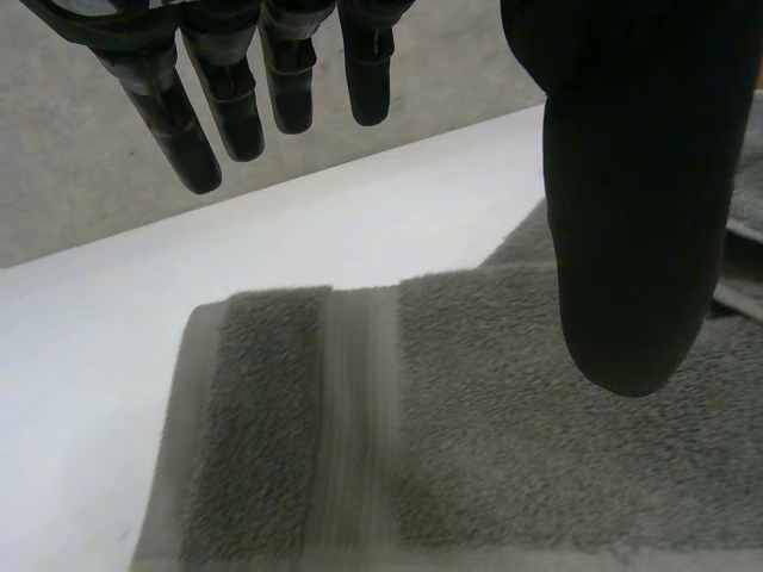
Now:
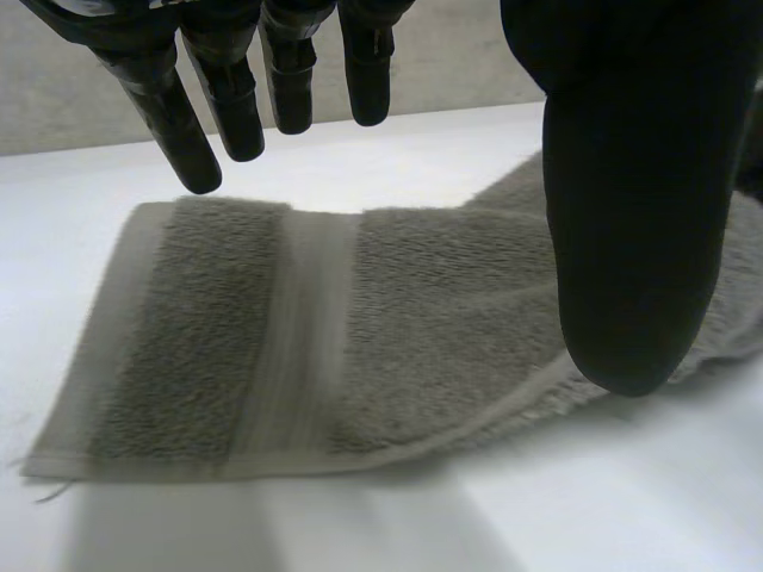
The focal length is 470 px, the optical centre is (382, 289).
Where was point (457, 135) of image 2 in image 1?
[474, 154]
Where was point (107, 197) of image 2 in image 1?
[156, 278]
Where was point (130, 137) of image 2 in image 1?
[166, 213]
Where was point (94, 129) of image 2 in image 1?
[134, 211]
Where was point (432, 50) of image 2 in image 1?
[436, 74]
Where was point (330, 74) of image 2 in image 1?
[339, 118]
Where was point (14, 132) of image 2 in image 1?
[66, 229]
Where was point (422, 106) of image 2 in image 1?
[435, 129]
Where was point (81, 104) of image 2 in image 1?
[120, 191]
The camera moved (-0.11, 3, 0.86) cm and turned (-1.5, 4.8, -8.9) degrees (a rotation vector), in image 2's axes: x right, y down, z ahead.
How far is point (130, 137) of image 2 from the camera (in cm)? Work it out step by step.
Match in image 1: (166, 213)
Lens distortion: small
With the camera's turn undone = (166, 213) rotated by (1.5, -4.8, 8.9) degrees = (131, 160)
Shift in y = 160 - 137 = 23 px
Pixels from centre = 160 - 289 = -129 px
Depth = (focal length · move down - pixels from centre · move ahead) / shift = (470 · 3 - (-129) · 0.86) / 23 = (1410 - (-110.94)) / 23 = 1520.94 / 23 = 66.1 cm
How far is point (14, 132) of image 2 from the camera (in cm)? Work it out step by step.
Match in image 1: (66, 229)
Lens distortion: small
With the camera's turn undone = (66, 229) rotated by (1.5, -4.8, 8.9) degrees = (19, 158)
Shift in y = 158 - 132 = 26 px
Pixels from centre = 158 - 289 = -131 px
Depth = (focal length · move down - pixels from centre · move ahead) / shift = (470 · 3 - (-131) · 0.86) / 26 = (1410 - (-112.66)) / 26 = 1522.66 / 26 = 58.6 cm
